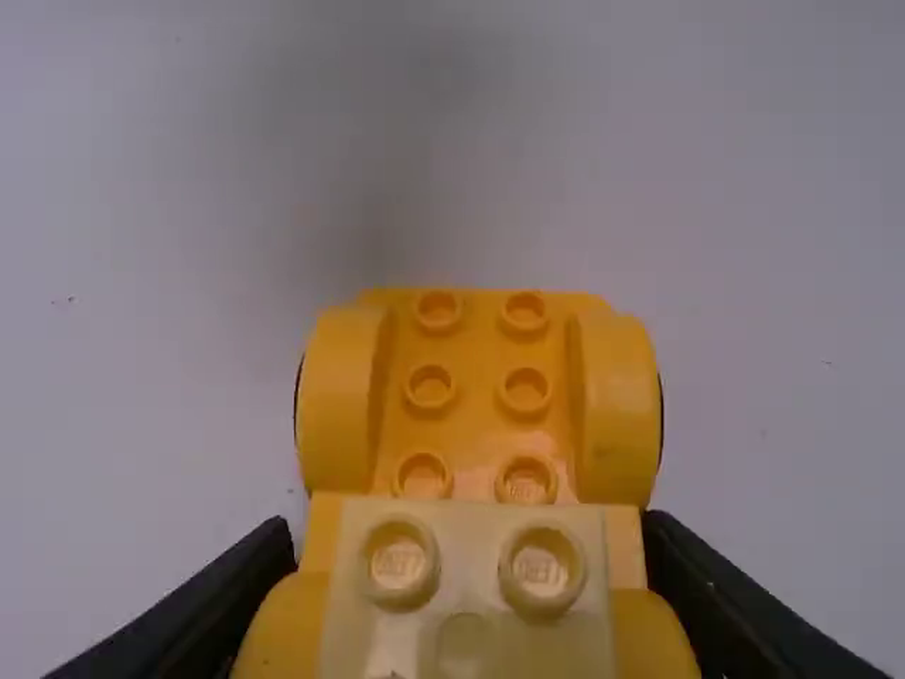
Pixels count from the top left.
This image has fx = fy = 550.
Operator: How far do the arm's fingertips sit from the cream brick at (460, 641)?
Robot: About 3.0 centimetres.
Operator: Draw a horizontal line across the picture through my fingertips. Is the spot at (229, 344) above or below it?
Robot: Above.
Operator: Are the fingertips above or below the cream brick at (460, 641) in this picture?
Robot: Above.
